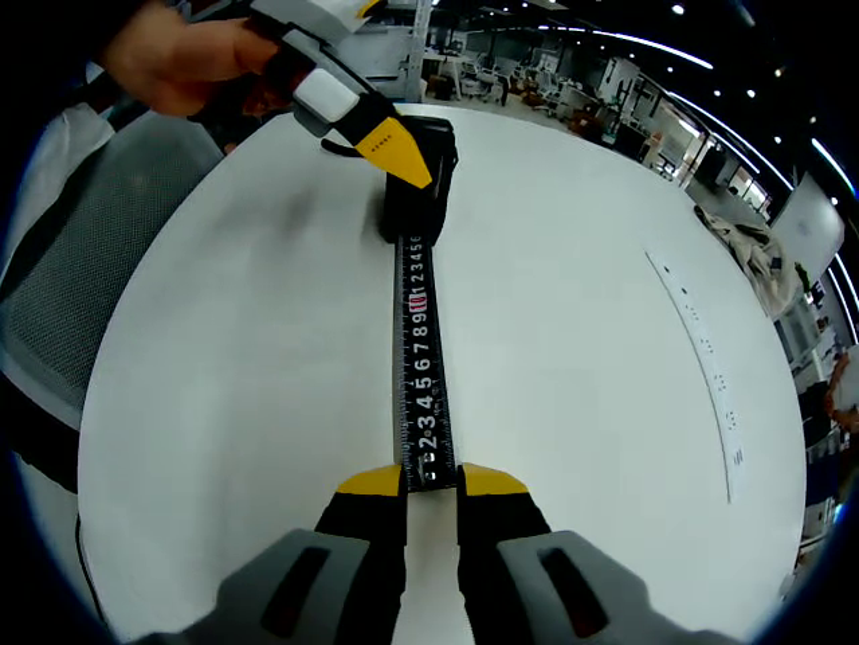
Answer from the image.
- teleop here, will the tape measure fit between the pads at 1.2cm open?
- No.
